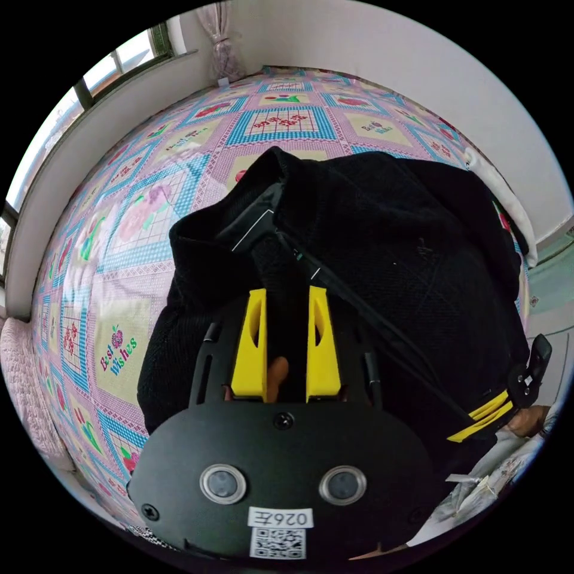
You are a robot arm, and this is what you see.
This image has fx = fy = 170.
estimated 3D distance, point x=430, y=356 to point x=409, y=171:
0.231 m.
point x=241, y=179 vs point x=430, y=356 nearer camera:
Point x=430, y=356.
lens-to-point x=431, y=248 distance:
0.151 m.
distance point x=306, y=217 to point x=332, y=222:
0.025 m.
